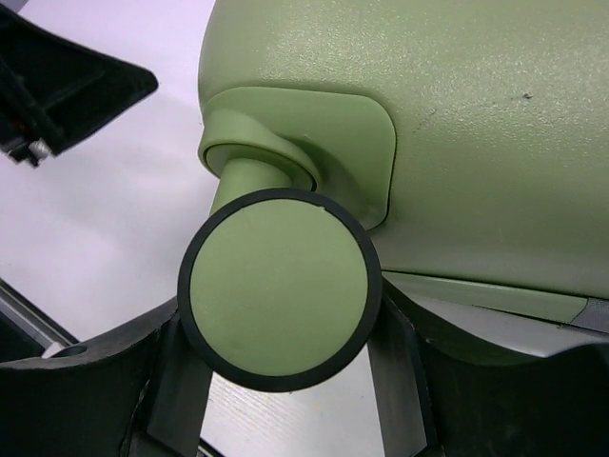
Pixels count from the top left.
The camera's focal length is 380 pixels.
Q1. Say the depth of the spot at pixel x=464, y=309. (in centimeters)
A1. 29.1 cm

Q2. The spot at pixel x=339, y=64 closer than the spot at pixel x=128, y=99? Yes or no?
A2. yes

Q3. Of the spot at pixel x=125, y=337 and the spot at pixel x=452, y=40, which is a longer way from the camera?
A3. the spot at pixel x=452, y=40

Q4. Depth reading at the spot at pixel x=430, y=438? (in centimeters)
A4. 6.8 cm

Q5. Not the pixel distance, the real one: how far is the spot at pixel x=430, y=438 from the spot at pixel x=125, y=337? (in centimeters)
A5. 6.6 cm

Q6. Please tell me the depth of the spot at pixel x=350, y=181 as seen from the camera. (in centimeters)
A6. 14.2 cm

